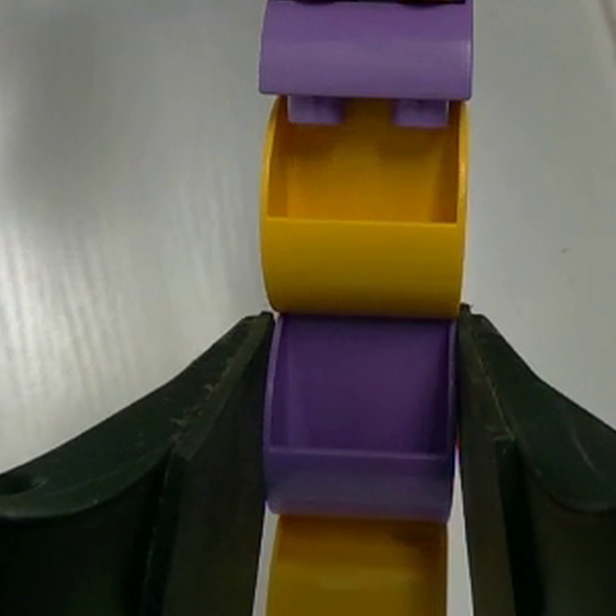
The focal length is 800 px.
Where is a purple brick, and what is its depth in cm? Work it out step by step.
Pixel: (362, 388)
Endpoints: (356, 514), (364, 318)
Apparent size = sqrt((364 - 356)**2 + (514 - 318)**2) = 196 px
Physical size ~ 3.3 cm
Distance from the camera = focal length * physical size / apparent size = 800 * 3.3 / 196 = 13.5 cm
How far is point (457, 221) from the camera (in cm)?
12.3
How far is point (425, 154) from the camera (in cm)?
12.7
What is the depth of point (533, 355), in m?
0.30
